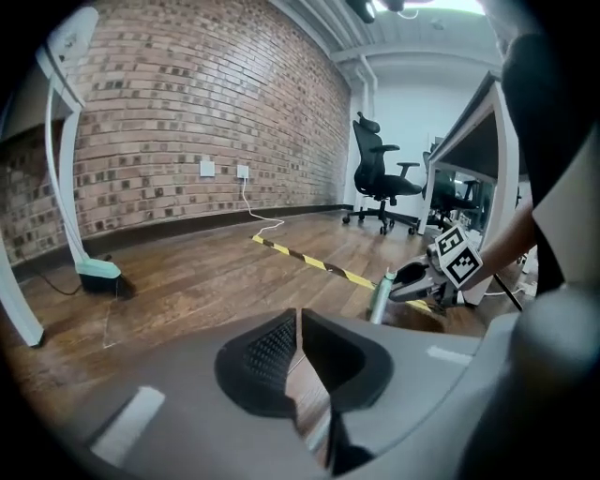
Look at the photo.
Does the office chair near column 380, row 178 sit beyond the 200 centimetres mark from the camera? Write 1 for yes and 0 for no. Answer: 0
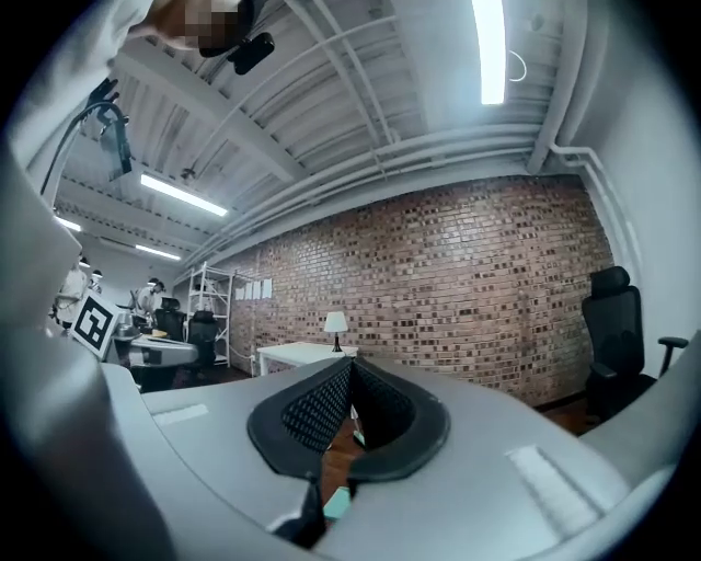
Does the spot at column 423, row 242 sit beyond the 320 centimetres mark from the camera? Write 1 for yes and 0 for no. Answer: 0
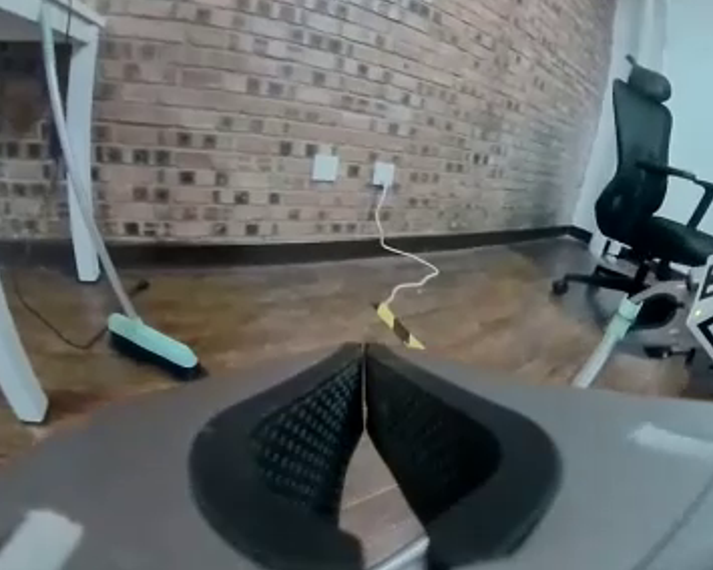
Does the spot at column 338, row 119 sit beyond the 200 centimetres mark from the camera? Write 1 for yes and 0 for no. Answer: 0
